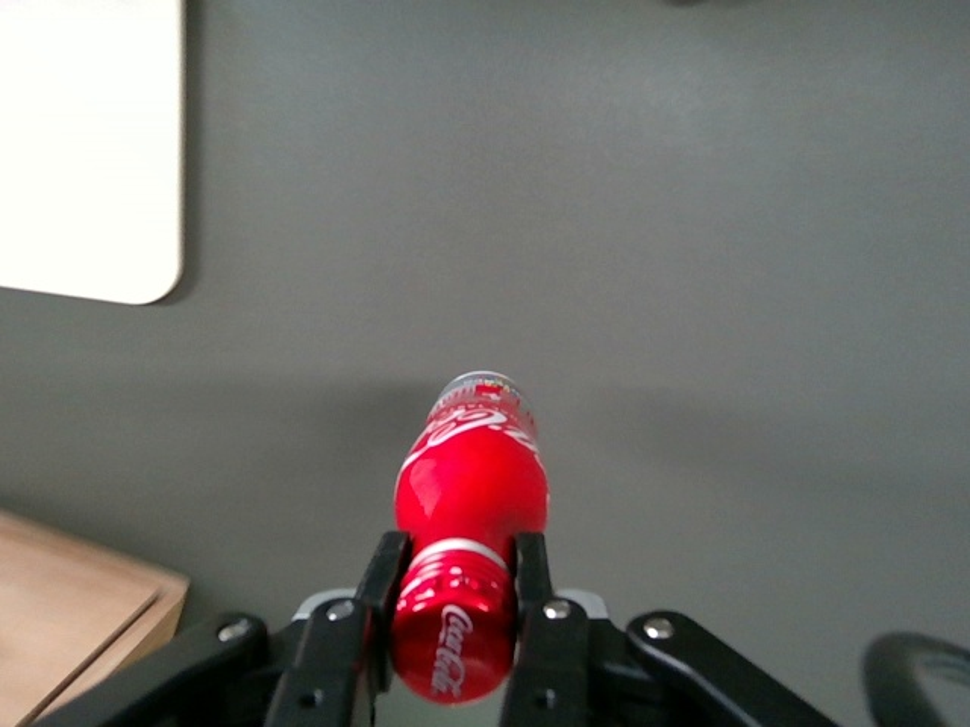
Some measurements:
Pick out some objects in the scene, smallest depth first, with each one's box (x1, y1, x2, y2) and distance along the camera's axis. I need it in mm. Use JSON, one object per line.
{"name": "white rectangular board", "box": [0, 0, 185, 304], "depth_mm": 404}
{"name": "wooden box", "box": [0, 510, 188, 727], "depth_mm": 416}

